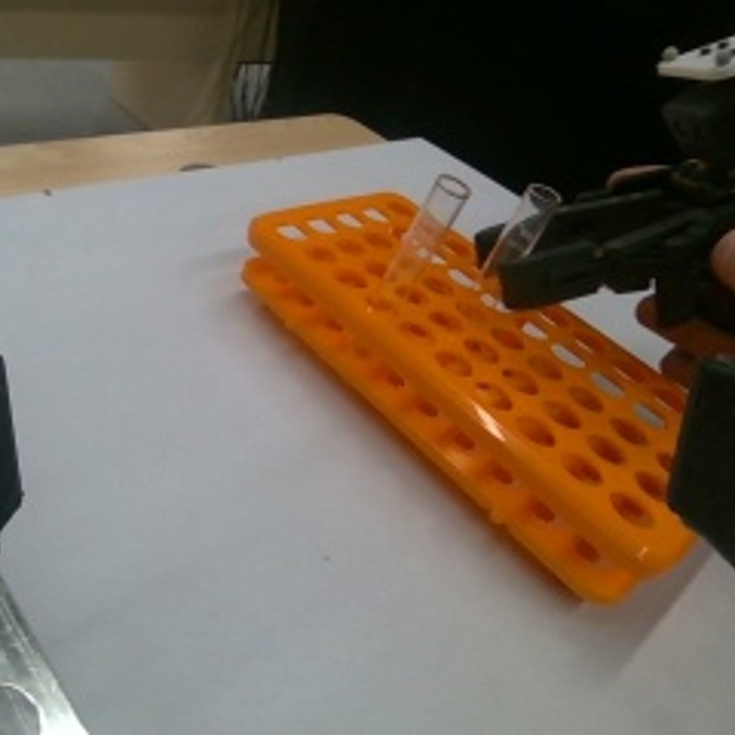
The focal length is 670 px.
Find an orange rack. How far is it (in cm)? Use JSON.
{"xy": [528, 405], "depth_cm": 28.3}
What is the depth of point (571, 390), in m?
0.30
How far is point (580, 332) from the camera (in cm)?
34.2
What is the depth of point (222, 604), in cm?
23.3
